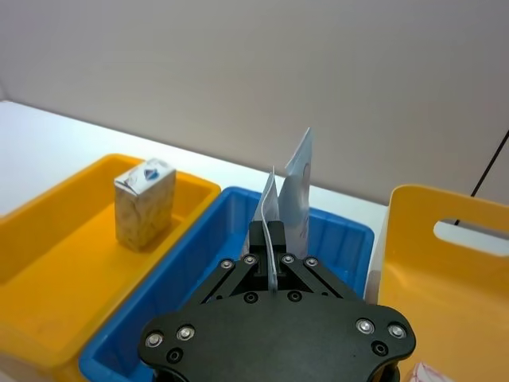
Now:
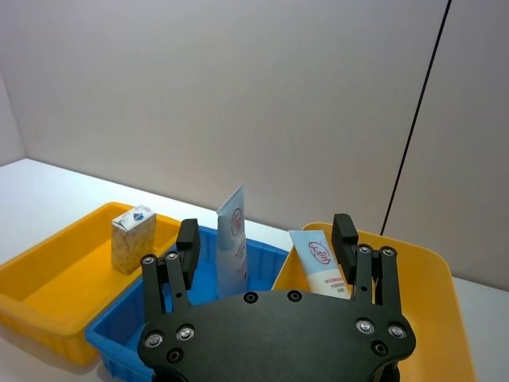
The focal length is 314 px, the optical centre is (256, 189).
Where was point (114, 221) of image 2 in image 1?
[117, 181]
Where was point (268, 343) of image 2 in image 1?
on the gripper
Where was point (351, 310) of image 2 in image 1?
on the gripper
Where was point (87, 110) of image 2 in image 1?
[75, 33]
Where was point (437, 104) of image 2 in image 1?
out of view
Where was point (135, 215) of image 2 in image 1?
[147, 172]
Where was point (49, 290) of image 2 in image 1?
[33, 274]
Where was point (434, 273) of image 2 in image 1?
out of view
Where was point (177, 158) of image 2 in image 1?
[196, 98]
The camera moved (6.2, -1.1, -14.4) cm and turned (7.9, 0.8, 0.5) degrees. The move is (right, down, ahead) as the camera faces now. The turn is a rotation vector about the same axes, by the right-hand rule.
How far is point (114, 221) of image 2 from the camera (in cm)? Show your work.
Same point in image 1: (117, 181)
Lens distortion: small
Without the rotation = (117, 181) rotated by (-7.9, -0.8, -0.5) degrees = (111, 226)
Disparity in y = 226 - 221 = 5 px, too small to triangulate
Depth by eye ≈ 44.6 cm
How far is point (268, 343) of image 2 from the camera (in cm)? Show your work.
Same point in image 1: it moves with the camera, so can't triangulate
Depth by eye ≈ 9.5 cm
